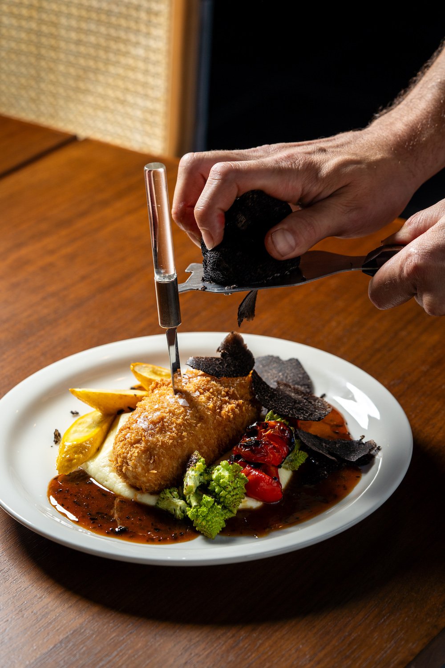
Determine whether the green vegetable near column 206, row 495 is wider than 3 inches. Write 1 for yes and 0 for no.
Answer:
0
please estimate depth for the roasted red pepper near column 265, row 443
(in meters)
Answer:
The camera is 0.71 meters from the roasted red pepper near column 265, row 443.
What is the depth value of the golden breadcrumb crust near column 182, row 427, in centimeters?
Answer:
Around 74 centimeters.
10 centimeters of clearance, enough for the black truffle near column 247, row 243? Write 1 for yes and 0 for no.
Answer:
1
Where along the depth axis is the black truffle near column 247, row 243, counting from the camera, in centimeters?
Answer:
Its depth is about 75 centimeters.
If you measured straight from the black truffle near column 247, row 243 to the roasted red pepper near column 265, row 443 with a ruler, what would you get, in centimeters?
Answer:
Best guess: 15 centimeters.
